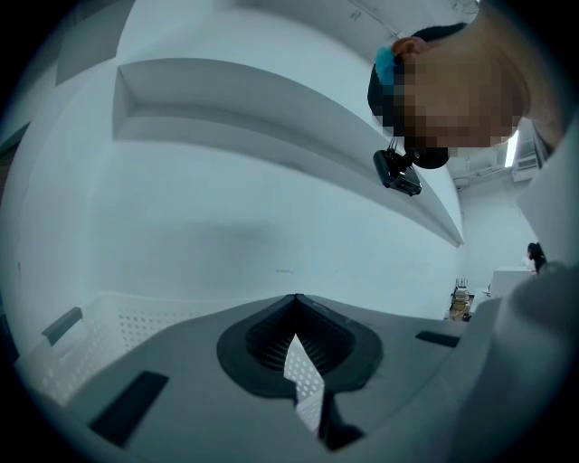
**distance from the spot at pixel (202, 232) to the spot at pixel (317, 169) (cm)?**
Around 37.8 centimeters.

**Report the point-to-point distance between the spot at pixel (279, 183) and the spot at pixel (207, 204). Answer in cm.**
Around 19.0 centimeters.

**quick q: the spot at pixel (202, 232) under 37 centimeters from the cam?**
Yes.

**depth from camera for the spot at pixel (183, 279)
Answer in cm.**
Around 24.5 centimeters.

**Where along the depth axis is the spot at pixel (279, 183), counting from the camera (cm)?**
Around 36.0 centimeters.

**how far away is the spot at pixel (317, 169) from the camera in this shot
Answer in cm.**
Around 41.7 centimeters.

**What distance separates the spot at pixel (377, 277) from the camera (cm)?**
Around 48.8 centimeters.

